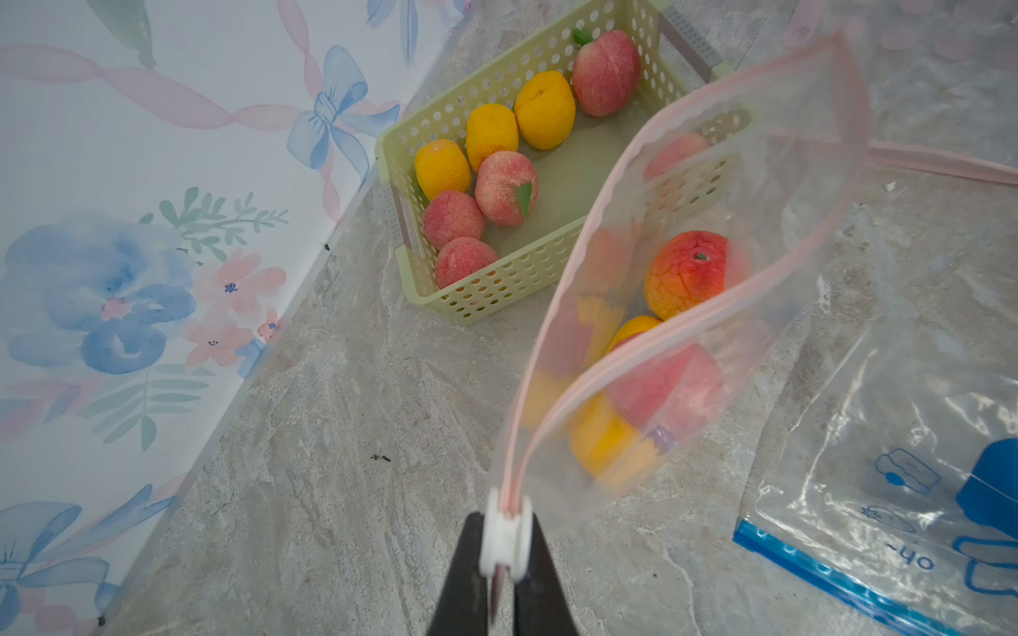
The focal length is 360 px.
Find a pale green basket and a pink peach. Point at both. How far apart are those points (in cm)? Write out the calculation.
Pale green basket: pixel (535, 246), depth ≈ 27.7 cm
Pink peach: pixel (454, 217), depth ≈ 34.9 cm
Offset across the image ≈ 8.3 cm
Depth offset = 34.9 − 27.7 = 7.2 cm
Distance = √(offset across the image² + depth offset²) = √(8.3² + 7.2²) = 11.0 cm
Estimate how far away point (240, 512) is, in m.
0.391
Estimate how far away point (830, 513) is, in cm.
23.3
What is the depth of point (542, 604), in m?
0.064
